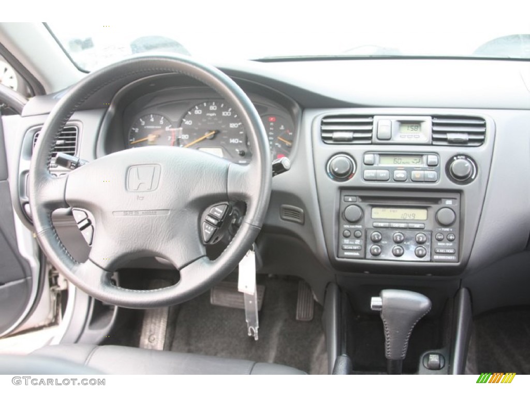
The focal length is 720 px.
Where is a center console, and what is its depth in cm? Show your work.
Pixel: (401, 188)
Edge pixels: (321, 210), (490, 161)
Apparent size = sqrt((490 - 321)**2 + (210 - 161)**2) = 176 px
True size ~ 29.7 cm
Distance from the camera = focal length * true size / apparent size = 720 * 29.7 / 176 = 121.5 cm
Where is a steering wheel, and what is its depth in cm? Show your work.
Pixel: (154, 198)
Edge pixels: (44, 250), (264, 132)
Apparent size = sqrt((264 - 44)**2 + (250 - 132)**2) = 250 px
True size ~ 36.9 cm
Distance from the camera = focal length * true size / apparent size = 720 * 36.9 / 250 = 106.3 cm
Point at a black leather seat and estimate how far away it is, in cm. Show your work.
Pixel: (156, 361)
Edge pixels: (33, 353), (303, 372)
Apparent size = sqrt((303 - 33)**2 + (372 - 353)**2) = 271 px
True size ~ 43.2 cm
Distance from the camera = focal length * true size / apparent size = 720 * 43.2 / 271 = 114.8 cm
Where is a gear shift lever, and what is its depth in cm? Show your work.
Pixel: (399, 321)
Edge pixels: (393, 374), (403, 290)
Apparent size = sqrt((403 - 393)**2 + (374 - 290)**2) = 85 px
True size ~ 13.1 cm
Distance from the camera = focal length * true size / apparent size = 720 * 13.1 / 85 = 111.0 cm
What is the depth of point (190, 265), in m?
1.048
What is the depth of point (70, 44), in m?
1.408
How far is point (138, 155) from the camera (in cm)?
109.0
